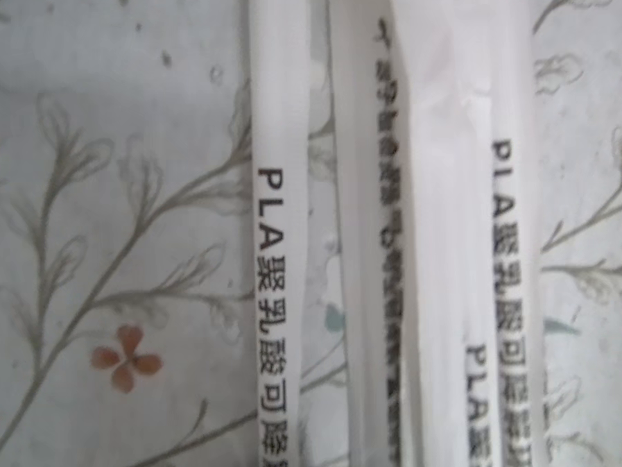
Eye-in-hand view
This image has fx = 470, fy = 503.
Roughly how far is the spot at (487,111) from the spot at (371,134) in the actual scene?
0.023 m
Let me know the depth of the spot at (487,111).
0.092 m
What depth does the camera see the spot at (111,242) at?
0.083 m
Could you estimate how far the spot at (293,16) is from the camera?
0.087 m
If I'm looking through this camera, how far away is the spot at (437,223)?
0.090 m
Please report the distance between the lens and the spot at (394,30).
0.088 m
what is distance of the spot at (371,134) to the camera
0.091 m
